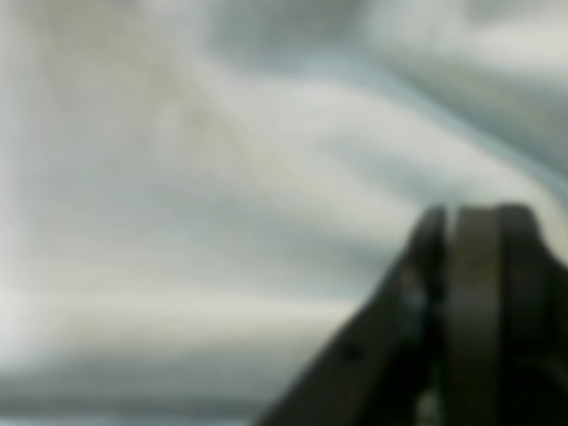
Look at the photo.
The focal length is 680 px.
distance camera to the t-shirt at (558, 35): 122 millimetres
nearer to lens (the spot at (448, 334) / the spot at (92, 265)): the spot at (448, 334)
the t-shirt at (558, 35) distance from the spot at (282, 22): 50 millimetres
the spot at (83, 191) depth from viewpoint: 112 millimetres
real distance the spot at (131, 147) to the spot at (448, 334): 56 millimetres
